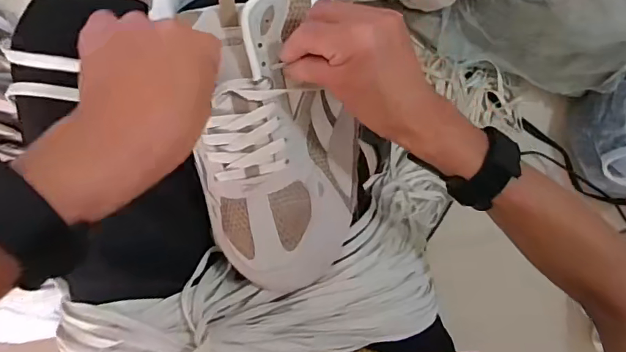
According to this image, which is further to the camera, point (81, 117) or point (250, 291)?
point (250, 291)

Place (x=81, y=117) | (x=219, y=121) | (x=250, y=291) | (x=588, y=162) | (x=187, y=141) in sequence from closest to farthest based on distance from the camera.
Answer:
1. (x=81, y=117)
2. (x=187, y=141)
3. (x=219, y=121)
4. (x=250, y=291)
5. (x=588, y=162)

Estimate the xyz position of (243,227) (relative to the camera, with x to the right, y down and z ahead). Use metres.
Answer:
(-0.049, 0.037, 0.353)

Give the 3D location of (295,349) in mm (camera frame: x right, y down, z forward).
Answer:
(-11, 132, 371)

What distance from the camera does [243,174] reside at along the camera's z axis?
0.348m

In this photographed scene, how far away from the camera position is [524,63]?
71.8 cm

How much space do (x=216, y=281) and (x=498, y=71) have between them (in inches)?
22.64

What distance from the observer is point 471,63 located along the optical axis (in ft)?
2.401

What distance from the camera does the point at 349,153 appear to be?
0.376m

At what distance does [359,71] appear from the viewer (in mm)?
279

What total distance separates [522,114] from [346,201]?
1.773 feet

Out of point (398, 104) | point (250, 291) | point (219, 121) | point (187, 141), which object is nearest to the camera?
point (187, 141)

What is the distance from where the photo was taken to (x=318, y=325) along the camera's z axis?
14.81 inches

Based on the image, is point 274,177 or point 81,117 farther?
point 274,177

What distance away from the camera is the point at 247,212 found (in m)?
0.350

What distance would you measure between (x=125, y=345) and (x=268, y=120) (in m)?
0.193

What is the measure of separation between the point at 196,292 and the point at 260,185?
0.332ft

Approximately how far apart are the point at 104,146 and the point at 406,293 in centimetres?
26.4

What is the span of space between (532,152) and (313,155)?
0.551m

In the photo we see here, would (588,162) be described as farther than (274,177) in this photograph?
Yes

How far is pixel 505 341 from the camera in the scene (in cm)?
65.7

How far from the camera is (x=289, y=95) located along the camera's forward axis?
34.2cm

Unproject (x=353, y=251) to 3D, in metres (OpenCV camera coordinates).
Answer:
(0.033, 0.060, 0.377)
